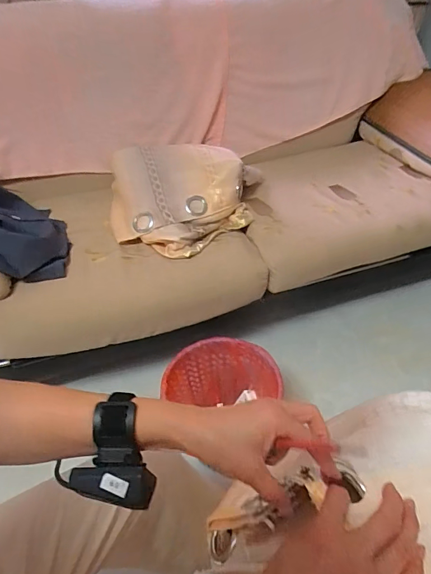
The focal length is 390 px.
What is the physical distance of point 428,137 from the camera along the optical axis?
1390 millimetres

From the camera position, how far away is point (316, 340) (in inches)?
53.04

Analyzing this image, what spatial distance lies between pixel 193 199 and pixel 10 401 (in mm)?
889

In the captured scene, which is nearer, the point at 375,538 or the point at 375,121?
the point at 375,538

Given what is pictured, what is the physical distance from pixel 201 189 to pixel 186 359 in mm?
492

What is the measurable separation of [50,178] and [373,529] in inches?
51.94

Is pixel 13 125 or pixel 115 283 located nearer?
pixel 115 283

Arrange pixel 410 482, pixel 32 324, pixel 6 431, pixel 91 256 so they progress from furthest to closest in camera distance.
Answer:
pixel 91 256
pixel 32 324
pixel 410 482
pixel 6 431

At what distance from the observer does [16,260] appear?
953 mm

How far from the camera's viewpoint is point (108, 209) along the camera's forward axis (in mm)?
1235

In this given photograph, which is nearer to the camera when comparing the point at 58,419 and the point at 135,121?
the point at 58,419

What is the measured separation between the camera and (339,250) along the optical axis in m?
1.173

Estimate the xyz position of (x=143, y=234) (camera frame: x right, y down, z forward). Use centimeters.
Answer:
(-20.7, -15.0, 111.2)

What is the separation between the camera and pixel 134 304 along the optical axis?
100.2 cm

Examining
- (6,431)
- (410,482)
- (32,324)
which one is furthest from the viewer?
(32,324)

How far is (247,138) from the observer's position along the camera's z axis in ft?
4.782

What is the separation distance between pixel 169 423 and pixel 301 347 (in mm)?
1043

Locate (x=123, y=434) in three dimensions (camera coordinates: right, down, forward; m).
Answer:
(-0.080, 0.128, 0.333)

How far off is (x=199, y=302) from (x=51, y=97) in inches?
38.31

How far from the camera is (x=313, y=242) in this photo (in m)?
1.179

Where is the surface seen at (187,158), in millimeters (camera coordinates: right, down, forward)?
(-85, -395, 1202)

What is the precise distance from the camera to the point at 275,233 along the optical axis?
1133mm

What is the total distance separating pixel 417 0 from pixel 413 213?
3.913 ft
